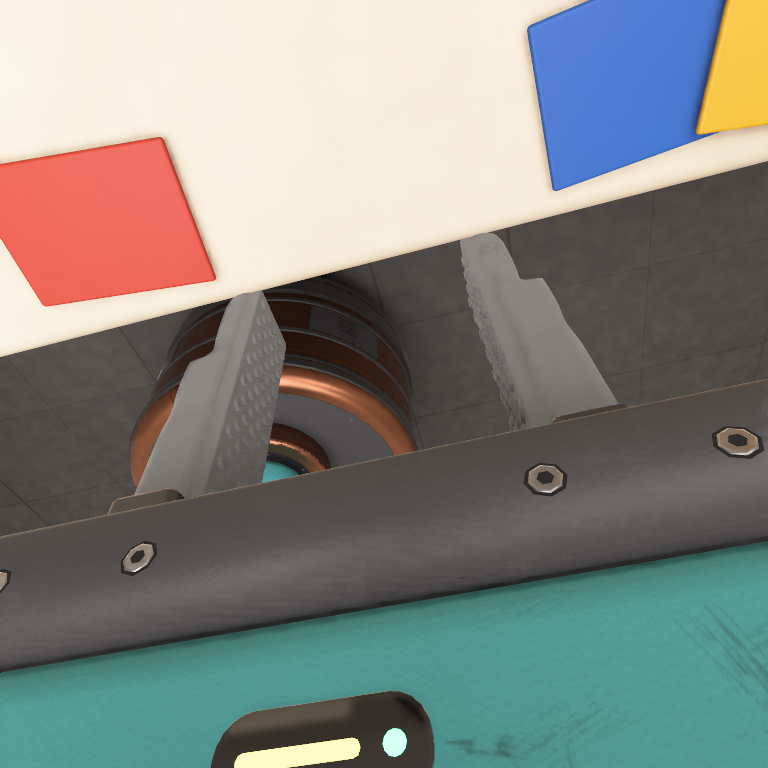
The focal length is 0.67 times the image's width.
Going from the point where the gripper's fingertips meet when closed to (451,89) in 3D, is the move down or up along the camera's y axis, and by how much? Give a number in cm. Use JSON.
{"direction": "up", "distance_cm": 15.4}

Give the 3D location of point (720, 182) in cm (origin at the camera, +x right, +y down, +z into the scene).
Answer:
(75.1, -45.0, 117.4)

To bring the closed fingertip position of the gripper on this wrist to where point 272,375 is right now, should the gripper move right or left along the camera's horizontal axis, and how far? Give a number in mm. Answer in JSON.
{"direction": "left", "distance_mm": 25}

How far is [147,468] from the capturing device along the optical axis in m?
0.099

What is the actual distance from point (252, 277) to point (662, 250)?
1.194 metres

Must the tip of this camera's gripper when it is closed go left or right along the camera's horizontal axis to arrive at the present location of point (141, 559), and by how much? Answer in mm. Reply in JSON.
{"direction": "left", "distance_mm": 25}

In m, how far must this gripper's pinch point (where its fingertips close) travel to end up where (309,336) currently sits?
0.879

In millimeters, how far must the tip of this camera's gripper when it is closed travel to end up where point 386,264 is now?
1142

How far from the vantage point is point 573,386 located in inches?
3.43

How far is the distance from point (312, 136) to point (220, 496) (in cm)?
31.5

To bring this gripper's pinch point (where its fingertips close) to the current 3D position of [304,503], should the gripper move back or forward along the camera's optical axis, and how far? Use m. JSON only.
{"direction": "back", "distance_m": 0.085}

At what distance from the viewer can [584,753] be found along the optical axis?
3.9 cm

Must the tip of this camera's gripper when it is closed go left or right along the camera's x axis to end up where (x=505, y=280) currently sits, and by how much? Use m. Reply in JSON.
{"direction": "right", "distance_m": 0.032}

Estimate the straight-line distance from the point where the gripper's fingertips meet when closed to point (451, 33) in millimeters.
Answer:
236

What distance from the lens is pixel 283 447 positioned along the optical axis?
0.945 m

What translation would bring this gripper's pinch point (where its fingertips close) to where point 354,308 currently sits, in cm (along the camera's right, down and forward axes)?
(-6.1, -14.2, 101.3)

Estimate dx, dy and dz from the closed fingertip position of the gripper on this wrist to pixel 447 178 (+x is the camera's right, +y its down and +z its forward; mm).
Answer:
(47, -112, 202)

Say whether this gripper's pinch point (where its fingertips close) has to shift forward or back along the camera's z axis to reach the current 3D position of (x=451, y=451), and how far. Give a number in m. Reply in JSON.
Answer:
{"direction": "back", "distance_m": 0.084}

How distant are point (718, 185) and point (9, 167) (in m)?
1.335

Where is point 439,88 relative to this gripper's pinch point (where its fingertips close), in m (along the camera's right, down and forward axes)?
(0.038, -0.154, 0.169)
